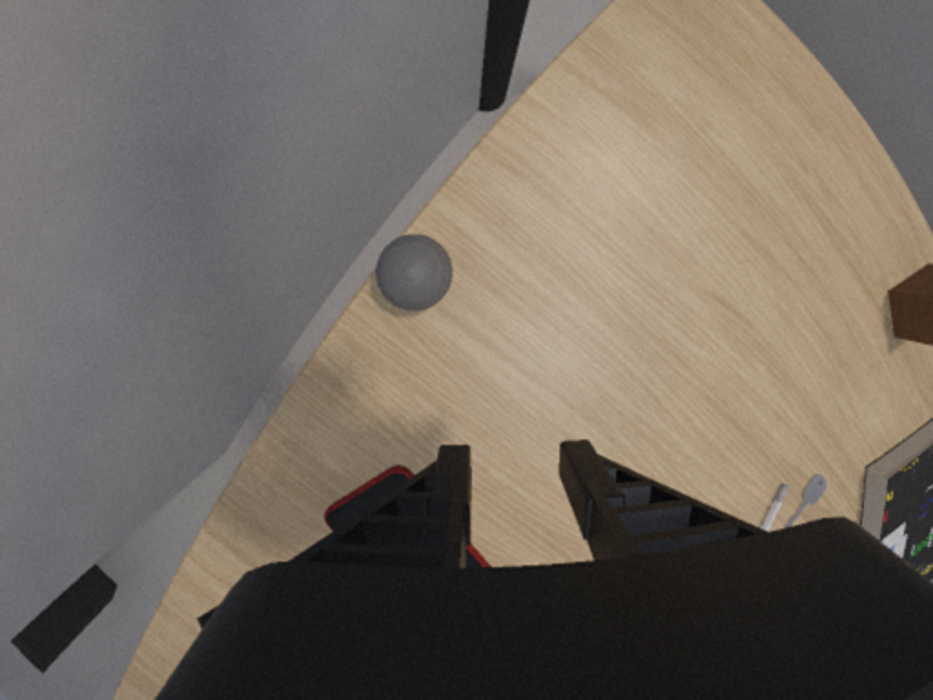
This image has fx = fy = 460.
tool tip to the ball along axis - 98 millimetres
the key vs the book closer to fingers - the key
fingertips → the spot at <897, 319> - 359 millimetres
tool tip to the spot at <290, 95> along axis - 229 millimetres
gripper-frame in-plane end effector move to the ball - 40 millimetres left, 50 millimetres up
